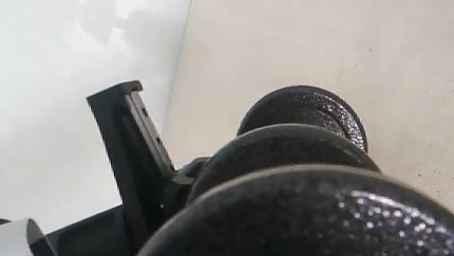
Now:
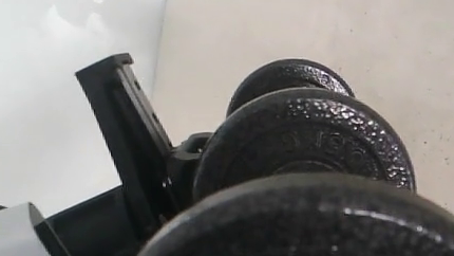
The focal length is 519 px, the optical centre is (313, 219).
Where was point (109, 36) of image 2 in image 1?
[129, 55]
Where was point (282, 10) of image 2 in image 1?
[294, 41]
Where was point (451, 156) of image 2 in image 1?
[442, 189]
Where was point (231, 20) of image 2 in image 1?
[246, 47]
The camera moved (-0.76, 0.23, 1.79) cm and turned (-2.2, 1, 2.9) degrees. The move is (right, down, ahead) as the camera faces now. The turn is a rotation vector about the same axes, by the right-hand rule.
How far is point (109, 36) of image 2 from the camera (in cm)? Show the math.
Match in image 1: (129, 55)
Lens distortion: small
Without the rotation = (129, 55) rotated by (2.2, -1, -2.9) degrees = (108, 42)
Shift in y = 42 - 36 = 6 px, too small to triangulate
Depth ~ 76.8 cm
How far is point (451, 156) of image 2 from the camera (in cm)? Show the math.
Match in image 1: (442, 189)
Lens distortion: small
Without the rotation = (442, 189) rotated by (2.2, -1, -2.9) degrees = (431, 163)
Shift in x = 431 - 451 = -20 px
Pixels from centre = 431 - 313 = 118 px
Depth = (focal length * move right - pixels from centre * move ahead) / shift = (519 * (-0.76) - 118 * 1.79) / (-20) = (-394.44 - 211.22) / (-20) = -605.66 / (-20) = 30.3 cm
